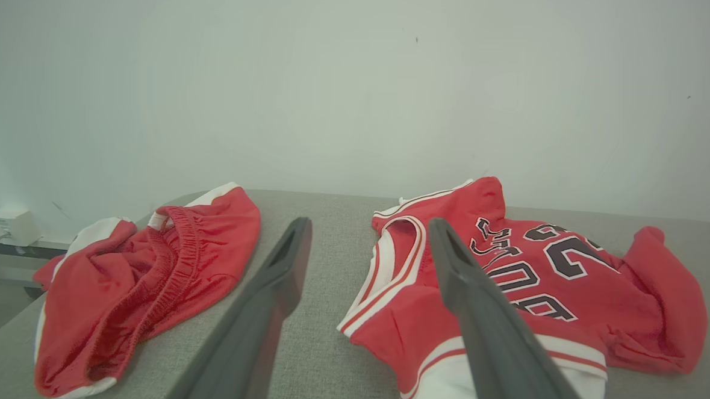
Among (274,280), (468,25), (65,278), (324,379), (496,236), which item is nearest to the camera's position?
(274,280)

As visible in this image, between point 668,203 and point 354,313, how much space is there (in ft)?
2.778

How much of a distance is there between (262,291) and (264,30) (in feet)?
1.938

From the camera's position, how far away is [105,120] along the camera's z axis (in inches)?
24.56

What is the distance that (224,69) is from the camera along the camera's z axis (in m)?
0.569

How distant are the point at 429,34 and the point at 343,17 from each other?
15.8 cm

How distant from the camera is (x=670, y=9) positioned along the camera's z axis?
0.487 m

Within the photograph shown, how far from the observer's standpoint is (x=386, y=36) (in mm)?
532

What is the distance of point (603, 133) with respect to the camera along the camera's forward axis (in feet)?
1.922

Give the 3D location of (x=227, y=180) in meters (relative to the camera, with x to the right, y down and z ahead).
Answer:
(-0.290, -0.044, 0.667)

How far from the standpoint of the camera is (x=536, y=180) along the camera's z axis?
635 mm

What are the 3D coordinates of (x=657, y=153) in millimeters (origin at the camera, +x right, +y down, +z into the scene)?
(649, -98, 597)

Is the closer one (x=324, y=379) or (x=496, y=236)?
(x=324, y=379)

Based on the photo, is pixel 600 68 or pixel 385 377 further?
pixel 600 68

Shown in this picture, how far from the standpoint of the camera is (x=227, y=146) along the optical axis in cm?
63.5

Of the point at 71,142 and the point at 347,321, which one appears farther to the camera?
the point at 71,142

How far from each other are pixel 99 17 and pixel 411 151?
0.664 m

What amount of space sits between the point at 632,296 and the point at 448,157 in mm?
424

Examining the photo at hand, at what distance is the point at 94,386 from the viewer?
0.582 feet

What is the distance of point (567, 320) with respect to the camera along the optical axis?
240 mm

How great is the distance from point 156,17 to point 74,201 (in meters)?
0.515

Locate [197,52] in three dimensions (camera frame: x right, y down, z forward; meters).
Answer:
(-0.303, -0.284, 0.558)

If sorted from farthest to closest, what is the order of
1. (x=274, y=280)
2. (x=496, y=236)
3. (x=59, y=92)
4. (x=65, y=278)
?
1. (x=59, y=92)
2. (x=496, y=236)
3. (x=65, y=278)
4. (x=274, y=280)
